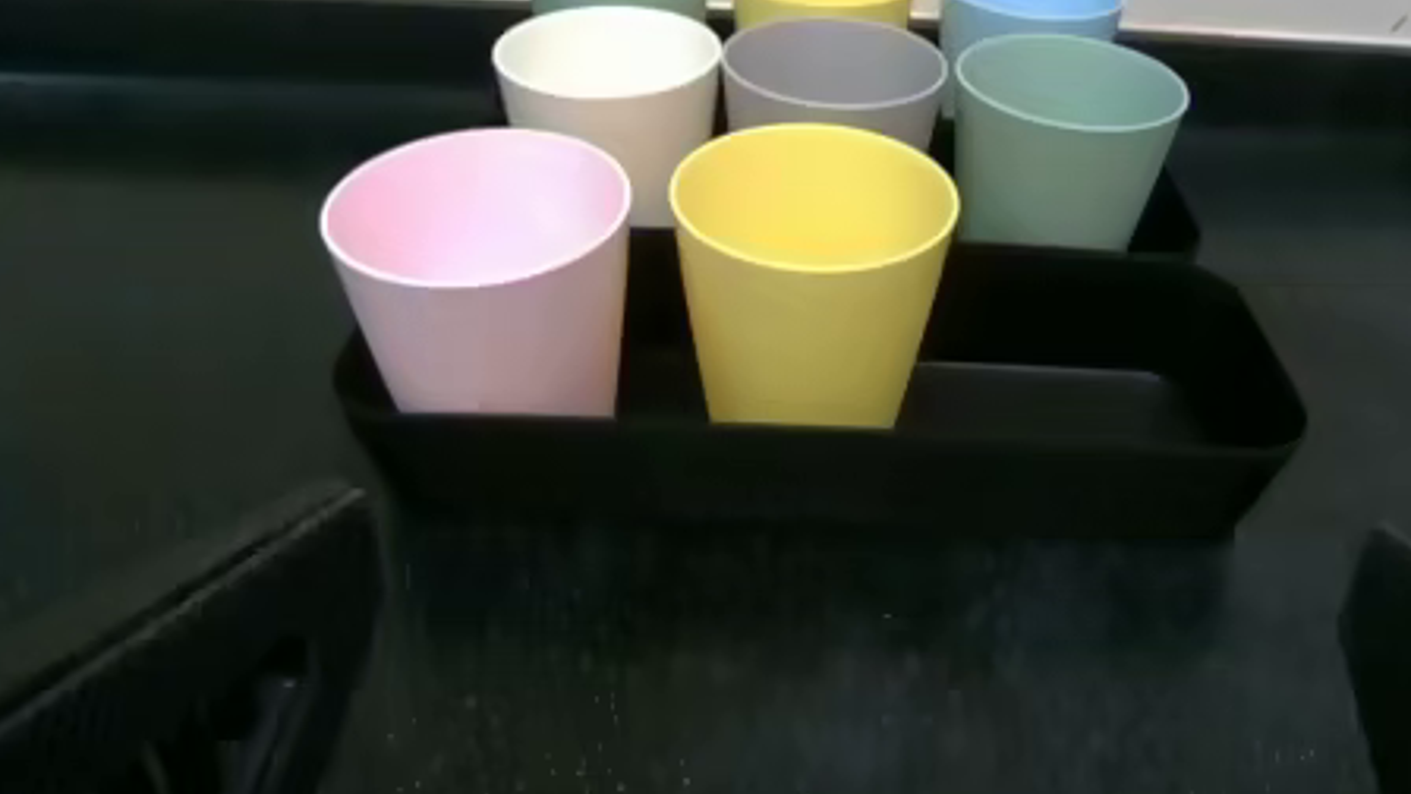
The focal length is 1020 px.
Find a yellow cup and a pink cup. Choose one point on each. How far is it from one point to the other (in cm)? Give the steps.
Yellow cup: at (814, 206), depth ≈ 31.1 cm
Pink cup: at (477, 218), depth ≈ 30.0 cm
Gap in the image plane ≈ 9.9 cm
Depth gap = 31.1 − 30.0 = 1.1 cm
Straight-line distance = √(gap in the image plane² + depth gap²) = √(9.9² + 1.1²) = 10.0 cm
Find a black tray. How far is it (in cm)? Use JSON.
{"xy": [1100, 411], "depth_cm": 34.1}
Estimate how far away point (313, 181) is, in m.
0.450
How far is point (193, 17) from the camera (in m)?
0.504
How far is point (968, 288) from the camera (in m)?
0.343
